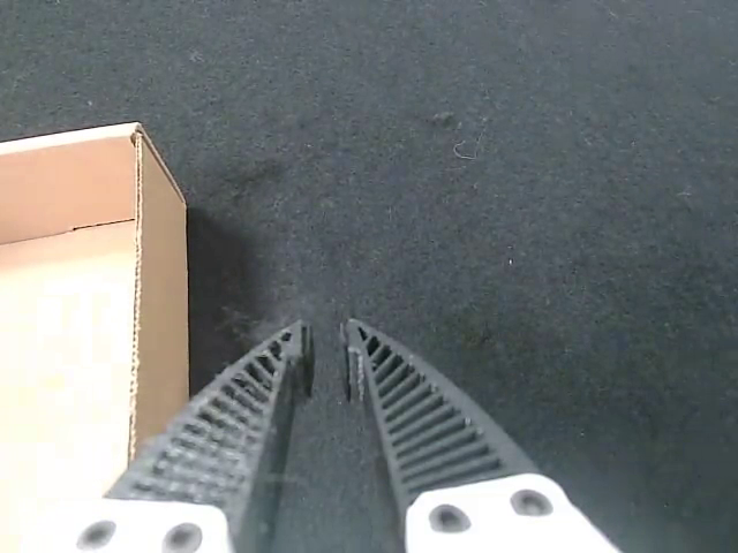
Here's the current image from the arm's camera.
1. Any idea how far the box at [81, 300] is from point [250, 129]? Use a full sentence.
The box at [81, 300] and point [250, 129] sit about 11.1 centimeters from each other.
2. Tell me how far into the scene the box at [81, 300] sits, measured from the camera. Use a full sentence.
Measured from the camera, the box at [81, 300] is 22.0 centimeters away.
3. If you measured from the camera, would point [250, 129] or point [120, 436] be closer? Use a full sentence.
Of point [250, 129] and point [120, 436], the camera is closer to point [120, 436].
